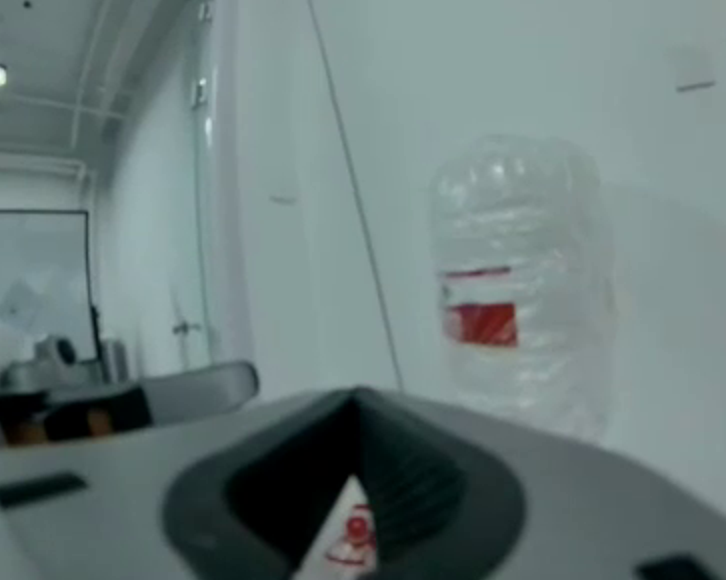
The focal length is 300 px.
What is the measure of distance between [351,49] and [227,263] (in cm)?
68.7

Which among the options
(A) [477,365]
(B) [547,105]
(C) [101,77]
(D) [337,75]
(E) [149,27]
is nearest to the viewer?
(A) [477,365]

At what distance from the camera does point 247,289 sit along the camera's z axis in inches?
28.70

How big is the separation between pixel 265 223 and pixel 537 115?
69.2cm

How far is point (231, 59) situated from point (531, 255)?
932 millimetres

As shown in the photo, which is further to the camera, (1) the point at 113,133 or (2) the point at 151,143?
(1) the point at 113,133

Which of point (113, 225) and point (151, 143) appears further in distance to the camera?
point (113, 225)

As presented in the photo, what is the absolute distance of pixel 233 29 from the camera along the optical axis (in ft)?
2.22

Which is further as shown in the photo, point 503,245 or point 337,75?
point 337,75

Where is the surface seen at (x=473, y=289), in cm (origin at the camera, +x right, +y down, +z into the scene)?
(14.1, 0.1, 37.6)

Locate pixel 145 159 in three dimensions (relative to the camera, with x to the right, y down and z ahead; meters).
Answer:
(-1.748, -1.002, 1.921)

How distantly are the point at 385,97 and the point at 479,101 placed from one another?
24.3 centimetres

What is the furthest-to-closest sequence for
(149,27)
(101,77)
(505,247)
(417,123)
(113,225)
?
(113,225) → (101,77) → (149,27) → (417,123) → (505,247)

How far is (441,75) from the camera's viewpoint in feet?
1.86

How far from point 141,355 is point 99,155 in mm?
2776

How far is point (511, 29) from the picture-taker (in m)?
0.46

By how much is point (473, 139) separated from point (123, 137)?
143.45 inches

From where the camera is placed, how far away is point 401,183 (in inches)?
26.22

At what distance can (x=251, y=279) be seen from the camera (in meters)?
0.74

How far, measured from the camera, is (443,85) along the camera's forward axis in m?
0.57

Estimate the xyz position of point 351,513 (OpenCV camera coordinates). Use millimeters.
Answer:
(-29, 662, 807)

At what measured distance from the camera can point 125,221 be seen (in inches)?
90.43

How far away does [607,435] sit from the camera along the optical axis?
17.12 inches
